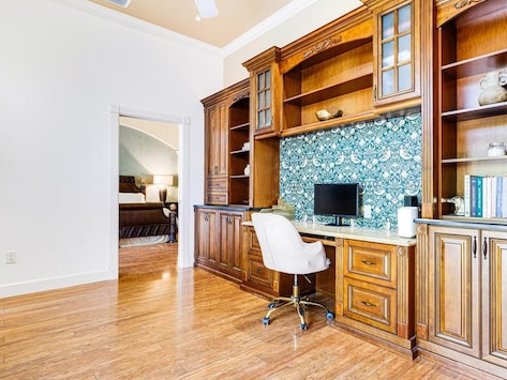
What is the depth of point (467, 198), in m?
2.237
